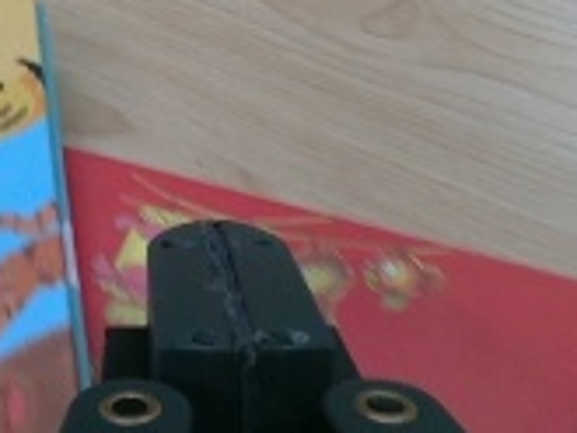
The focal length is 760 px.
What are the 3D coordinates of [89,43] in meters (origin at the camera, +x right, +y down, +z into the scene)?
(-0.050, -0.043, 0.185)

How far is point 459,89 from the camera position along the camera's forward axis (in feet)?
0.590

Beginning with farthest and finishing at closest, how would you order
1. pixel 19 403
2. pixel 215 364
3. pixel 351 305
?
pixel 351 305, pixel 19 403, pixel 215 364

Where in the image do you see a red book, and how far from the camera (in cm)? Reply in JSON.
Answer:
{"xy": [386, 284], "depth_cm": 14.1}

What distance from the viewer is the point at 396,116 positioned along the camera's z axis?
0.574 ft

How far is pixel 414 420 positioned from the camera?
7.0cm

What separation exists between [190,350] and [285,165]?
98 mm

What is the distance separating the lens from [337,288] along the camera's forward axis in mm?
140

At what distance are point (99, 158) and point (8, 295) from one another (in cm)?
3.9

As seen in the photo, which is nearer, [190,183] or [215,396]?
[215,396]

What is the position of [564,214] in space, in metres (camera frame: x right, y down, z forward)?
(0.053, 0.000, 0.163)

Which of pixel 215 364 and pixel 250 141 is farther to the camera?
pixel 250 141

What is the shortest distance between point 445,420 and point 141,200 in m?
0.091

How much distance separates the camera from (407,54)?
185 mm

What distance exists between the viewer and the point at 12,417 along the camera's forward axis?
11.3 cm

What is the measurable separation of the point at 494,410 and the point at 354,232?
0.128 ft

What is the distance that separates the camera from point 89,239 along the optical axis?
0.143 metres

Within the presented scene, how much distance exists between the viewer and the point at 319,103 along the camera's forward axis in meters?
0.176
